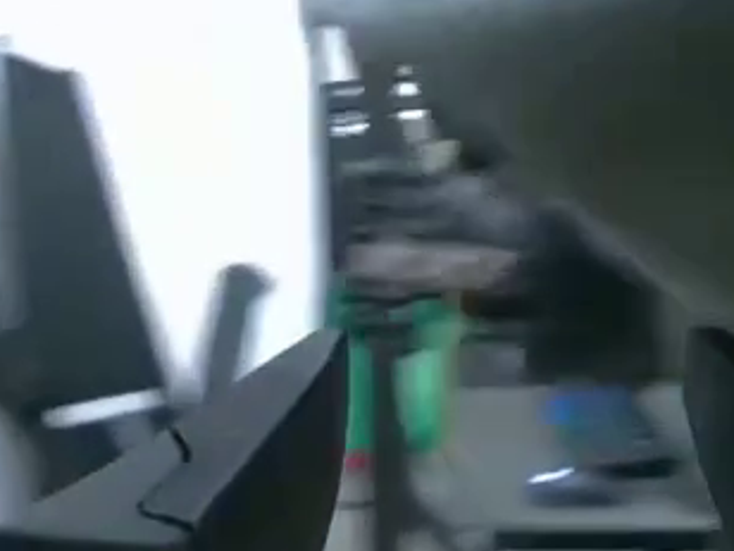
Q1. how far is the spot at pixel x=67, y=149 from the spot at pixel x=232, y=452 in real life
Use a full sentence.
A1. From the spot at pixel x=232, y=452 to the spot at pixel x=67, y=149 it is 2.67 metres.

Q2. Could you tell me how far apart the spot at pixel x=141, y=65 and the spot at pixel x=86, y=354 really are? Use a full sentence.
A2. The vector from the spot at pixel x=141, y=65 to the spot at pixel x=86, y=354 has a length of 0.91 metres.

Q3. What is the distance between the camera and the spot at pixel x=86, y=354? Use a full sentence.
A3. The z-distance from the camera to the spot at pixel x=86, y=354 is 2.48 metres.

Q4. How far does the spot at pixel x=232, y=452 lie from the point of view of this shot? Use a full sentence.
A4. The image puts the spot at pixel x=232, y=452 at a depth of 0.07 metres.

